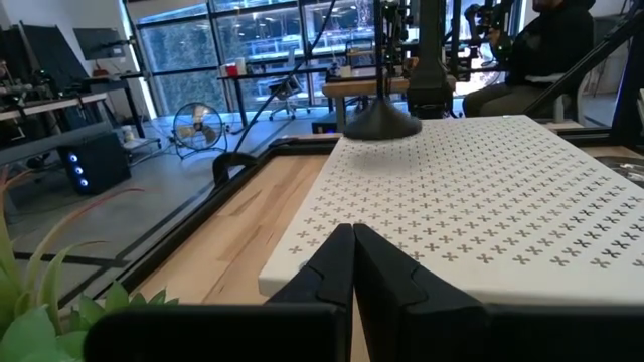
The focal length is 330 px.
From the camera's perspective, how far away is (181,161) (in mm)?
4505

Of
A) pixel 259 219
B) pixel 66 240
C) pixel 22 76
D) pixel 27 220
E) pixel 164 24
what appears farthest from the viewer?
pixel 164 24

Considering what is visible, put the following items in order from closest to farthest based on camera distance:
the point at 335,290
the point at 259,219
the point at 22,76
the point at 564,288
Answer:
the point at 335,290 < the point at 564,288 < the point at 259,219 < the point at 22,76

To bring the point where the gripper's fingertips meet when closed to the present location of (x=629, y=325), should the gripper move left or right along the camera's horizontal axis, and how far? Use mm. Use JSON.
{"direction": "right", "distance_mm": 23}

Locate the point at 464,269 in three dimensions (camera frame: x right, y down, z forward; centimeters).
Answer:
(6.4, 3.9, 14.9)

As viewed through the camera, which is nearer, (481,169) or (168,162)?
(481,169)

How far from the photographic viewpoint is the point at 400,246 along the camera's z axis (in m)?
0.171

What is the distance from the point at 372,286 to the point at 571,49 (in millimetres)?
2667

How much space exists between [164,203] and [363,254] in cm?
351.9

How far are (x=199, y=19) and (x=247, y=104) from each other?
1465 millimetres

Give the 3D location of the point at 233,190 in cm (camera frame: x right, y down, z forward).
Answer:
(-17.9, 1.0, 64.7)

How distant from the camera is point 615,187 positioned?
0.214 metres

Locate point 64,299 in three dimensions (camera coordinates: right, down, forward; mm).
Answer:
(-1585, 694, 1970)

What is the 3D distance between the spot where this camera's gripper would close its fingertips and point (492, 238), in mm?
102

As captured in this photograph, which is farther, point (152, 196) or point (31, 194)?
point (31, 194)

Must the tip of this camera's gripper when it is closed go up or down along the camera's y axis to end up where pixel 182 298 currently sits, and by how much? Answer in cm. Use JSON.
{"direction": "down", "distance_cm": 10.8}

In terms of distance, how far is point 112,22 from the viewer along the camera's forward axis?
16.650 ft

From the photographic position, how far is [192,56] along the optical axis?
5.351 meters

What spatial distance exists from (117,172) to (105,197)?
0.810 m

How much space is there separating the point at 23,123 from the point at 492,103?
4799 mm

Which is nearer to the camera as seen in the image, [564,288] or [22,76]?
[564,288]

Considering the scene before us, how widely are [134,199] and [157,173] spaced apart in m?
0.792

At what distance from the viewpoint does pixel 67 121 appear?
3.981 meters

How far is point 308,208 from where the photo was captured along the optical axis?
8.69 inches

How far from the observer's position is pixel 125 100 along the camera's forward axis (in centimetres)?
535.9

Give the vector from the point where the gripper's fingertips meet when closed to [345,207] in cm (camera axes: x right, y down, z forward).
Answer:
(0.4, -0.4, 11.1)

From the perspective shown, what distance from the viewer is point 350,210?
21.5cm
